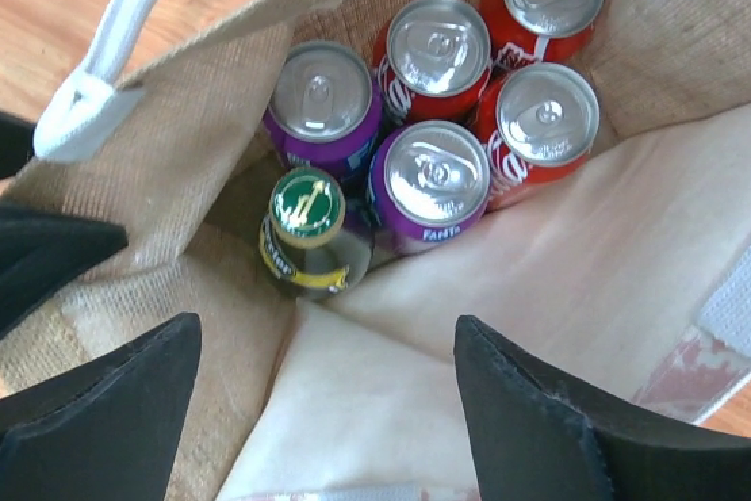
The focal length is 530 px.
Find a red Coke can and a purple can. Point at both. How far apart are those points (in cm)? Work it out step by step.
Red Coke can: at (430, 53), depth ≈ 26.8 cm
Purple can: at (428, 186), depth ≈ 26.5 cm
Difference across the image ≈ 6.8 cm
Depth difference = 26.8 − 26.5 = 0.3 cm
Total distance = √(difference across the image² + depth difference²) = √(6.8² + 0.3²) = 6.8 cm
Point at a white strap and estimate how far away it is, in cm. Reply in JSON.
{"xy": [85, 111], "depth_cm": 16.5}
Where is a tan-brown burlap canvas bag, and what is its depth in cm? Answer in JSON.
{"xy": [326, 461], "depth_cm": 22.0}
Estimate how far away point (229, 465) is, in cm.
23.5
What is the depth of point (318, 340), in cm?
29.0
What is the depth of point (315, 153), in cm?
26.5
